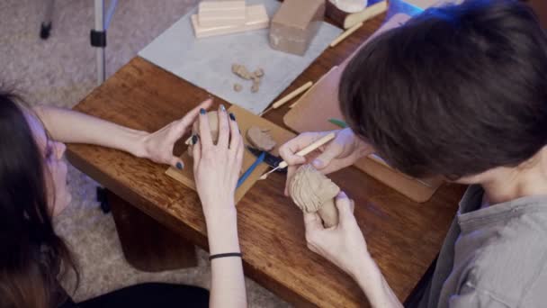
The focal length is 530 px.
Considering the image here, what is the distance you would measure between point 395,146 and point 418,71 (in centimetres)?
12

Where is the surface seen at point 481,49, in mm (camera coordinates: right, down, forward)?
(255, -128, 644)

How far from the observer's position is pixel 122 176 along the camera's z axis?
1.00 meters

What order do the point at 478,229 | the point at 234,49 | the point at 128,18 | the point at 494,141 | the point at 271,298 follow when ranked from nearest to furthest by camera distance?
the point at 494,141 → the point at 478,229 → the point at 234,49 → the point at 271,298 → the point at 128,18

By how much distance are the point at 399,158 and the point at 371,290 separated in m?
0.23

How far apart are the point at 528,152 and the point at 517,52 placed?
0.49 feet

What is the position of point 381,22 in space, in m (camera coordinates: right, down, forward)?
(0.27, -0.33, 1.30)

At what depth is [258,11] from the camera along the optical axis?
4.10 ft

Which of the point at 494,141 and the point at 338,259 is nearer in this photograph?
the point at 494,141

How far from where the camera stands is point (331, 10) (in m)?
1.29

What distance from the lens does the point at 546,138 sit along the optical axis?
72cm

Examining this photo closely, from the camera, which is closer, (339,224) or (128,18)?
(339,224)

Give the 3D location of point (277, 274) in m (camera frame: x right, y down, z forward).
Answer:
(0.01, 0.20, 0.90)

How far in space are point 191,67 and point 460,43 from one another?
0.67m

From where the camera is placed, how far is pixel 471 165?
714 millimetres

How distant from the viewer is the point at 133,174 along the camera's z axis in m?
1.00

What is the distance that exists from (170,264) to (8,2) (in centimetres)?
142

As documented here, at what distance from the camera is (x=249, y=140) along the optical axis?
1.03 meters

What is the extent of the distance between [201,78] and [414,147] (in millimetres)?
585

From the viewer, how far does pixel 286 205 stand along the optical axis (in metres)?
0.98

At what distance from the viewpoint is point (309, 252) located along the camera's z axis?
0.92m

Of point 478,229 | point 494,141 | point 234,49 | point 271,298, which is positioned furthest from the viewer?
point 271,298

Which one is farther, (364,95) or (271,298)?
(271,298)
